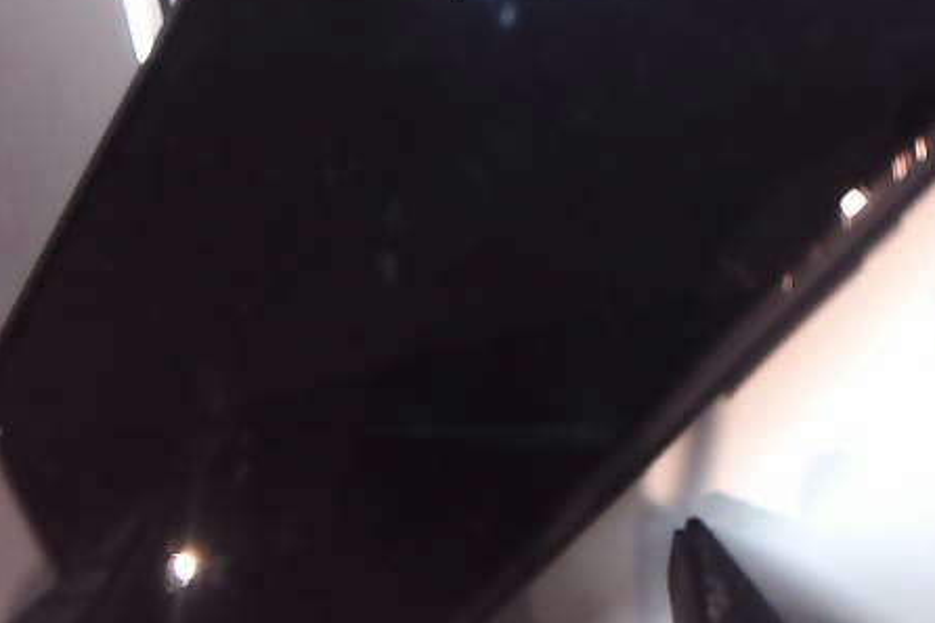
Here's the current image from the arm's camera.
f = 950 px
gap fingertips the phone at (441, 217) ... 3 centimetres
